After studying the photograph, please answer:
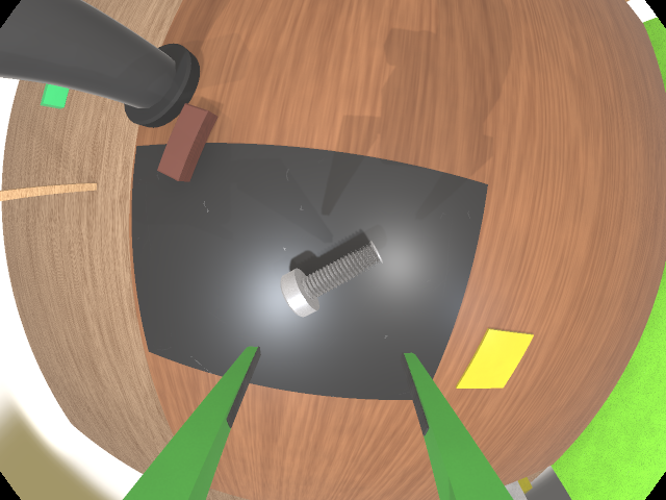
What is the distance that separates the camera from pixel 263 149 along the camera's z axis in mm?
192

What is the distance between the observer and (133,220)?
8.09 inches

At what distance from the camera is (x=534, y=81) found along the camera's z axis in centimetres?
16.6

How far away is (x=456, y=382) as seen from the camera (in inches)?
9.68

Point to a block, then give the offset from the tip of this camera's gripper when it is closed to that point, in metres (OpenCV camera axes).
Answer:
(186, 143), offset (-0.120, -0.138, 0.062)

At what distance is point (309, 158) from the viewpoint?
19.3 centimetres

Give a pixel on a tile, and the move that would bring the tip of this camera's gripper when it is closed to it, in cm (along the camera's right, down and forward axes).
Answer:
[494, 359], offset (19.6, 8.3, 12.8)

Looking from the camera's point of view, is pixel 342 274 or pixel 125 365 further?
pixel 125 365

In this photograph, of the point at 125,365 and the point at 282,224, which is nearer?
the point at 282,224

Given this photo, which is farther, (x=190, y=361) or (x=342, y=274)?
(x=190, y=361)

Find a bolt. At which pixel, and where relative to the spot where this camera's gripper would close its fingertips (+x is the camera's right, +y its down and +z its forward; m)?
(324, 279), offset (-0.006, -0.026, 0.080)

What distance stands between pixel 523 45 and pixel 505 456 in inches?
28.06

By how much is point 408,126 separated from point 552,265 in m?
0.230

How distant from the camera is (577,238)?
8.03 inches

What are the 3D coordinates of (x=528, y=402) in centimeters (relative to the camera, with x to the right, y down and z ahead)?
(32.1, 25.1, 26.4)

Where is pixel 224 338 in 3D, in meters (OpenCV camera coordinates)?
(-0.114, 0.092, 0.232)

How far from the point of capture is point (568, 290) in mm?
219

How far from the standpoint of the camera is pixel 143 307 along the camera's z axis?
22.8cm

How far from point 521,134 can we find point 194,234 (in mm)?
339

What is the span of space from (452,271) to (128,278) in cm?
170.3
